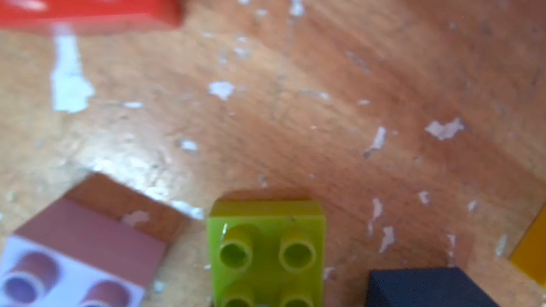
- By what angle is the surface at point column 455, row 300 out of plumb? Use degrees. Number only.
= 5
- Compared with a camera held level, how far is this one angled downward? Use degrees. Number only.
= 73
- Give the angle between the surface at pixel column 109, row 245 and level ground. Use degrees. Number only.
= 86
